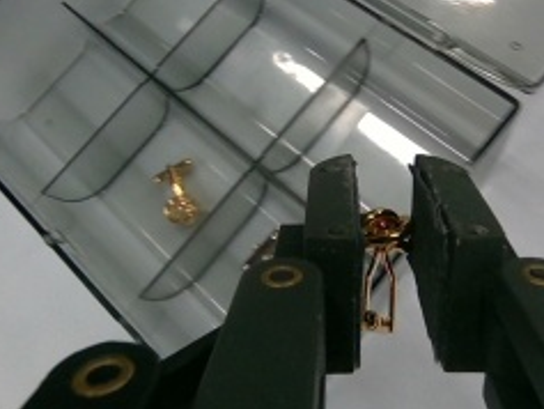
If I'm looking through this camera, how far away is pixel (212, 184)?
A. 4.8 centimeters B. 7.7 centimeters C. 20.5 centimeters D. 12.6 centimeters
C
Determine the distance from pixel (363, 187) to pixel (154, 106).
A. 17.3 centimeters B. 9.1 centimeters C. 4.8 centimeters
B
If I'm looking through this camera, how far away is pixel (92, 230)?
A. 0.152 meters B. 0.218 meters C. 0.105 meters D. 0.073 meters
B
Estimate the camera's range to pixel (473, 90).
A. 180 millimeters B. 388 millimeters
A
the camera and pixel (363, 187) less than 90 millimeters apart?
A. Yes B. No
B
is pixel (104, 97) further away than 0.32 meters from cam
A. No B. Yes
A
